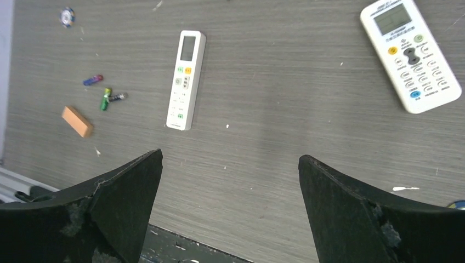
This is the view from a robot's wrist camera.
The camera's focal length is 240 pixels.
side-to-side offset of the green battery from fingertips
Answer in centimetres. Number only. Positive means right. -24.0
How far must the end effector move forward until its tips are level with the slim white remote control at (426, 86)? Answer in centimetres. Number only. 11.2
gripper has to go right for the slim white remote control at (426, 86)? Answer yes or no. yes
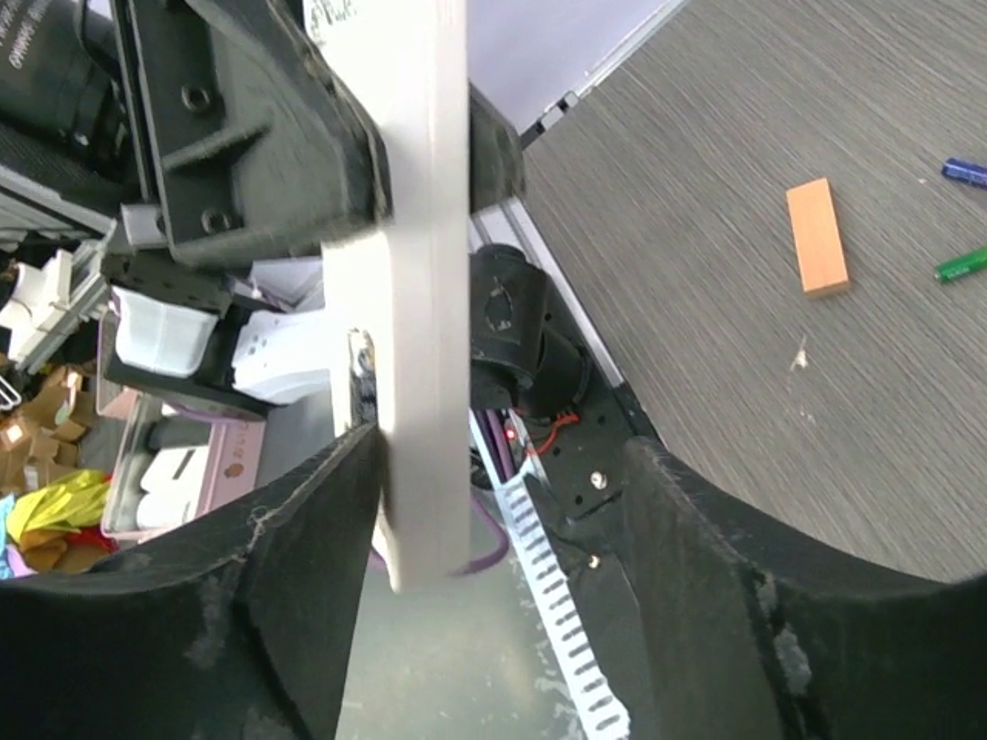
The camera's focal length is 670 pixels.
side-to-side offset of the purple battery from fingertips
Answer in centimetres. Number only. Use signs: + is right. +25.8
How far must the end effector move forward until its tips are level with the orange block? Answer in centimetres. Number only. 21.5
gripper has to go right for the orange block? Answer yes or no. yes
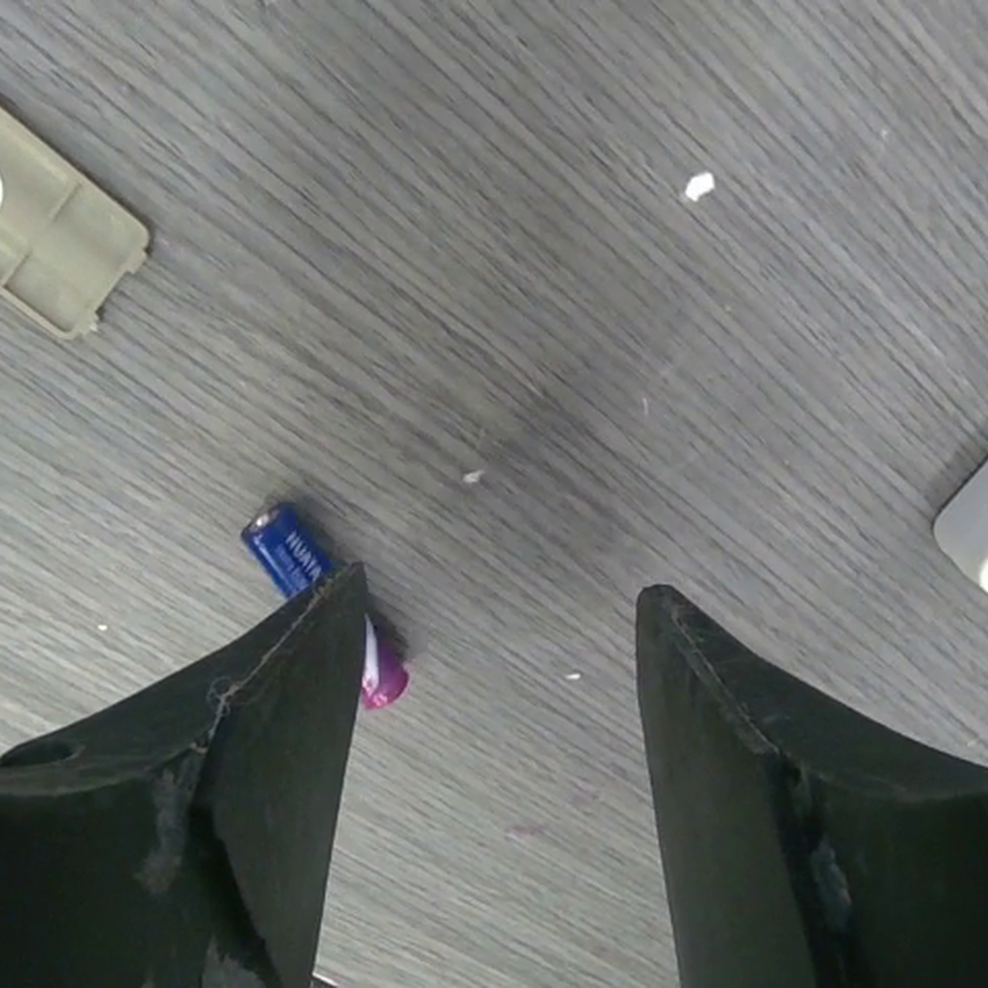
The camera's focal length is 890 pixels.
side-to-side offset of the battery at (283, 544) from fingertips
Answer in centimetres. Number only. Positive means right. -3.9
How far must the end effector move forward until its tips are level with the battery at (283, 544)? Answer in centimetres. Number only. 1.3
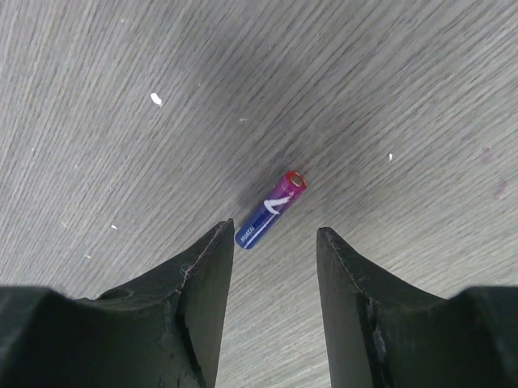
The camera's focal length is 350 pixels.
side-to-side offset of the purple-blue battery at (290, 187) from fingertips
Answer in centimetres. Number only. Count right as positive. +0.7
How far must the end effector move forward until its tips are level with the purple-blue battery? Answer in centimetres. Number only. 1.1
